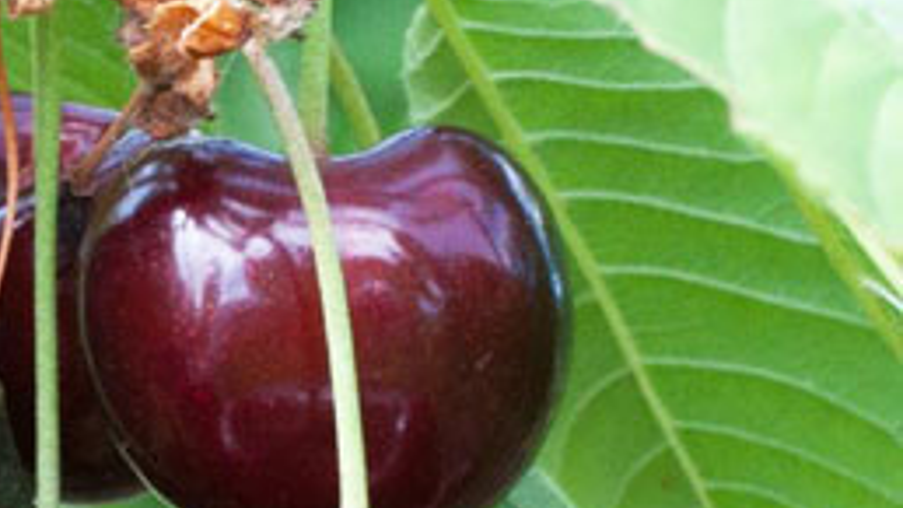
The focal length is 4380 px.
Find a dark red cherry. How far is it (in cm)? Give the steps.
Position in the image: (267, 352)
Opposite edges: (85, 324), (565, 338)
Apparent size = √((565 − 85)² + (338 − 324)²) = 480 px
Actual size ≈ 2.7 cm
Depth = focal length × actual size ÷ apparent size = 4380 × 2.7 ÷ 480 = 24.6 cm
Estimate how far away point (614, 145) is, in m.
0.29
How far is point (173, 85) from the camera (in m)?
0.25
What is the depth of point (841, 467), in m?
0.29
